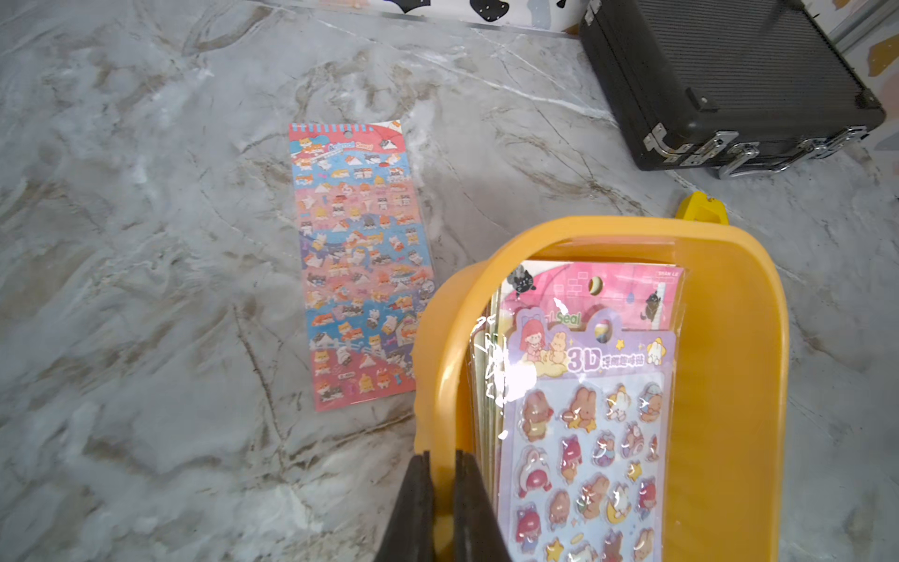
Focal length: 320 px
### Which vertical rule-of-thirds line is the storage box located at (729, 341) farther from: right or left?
left

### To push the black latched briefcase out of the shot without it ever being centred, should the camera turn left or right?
left

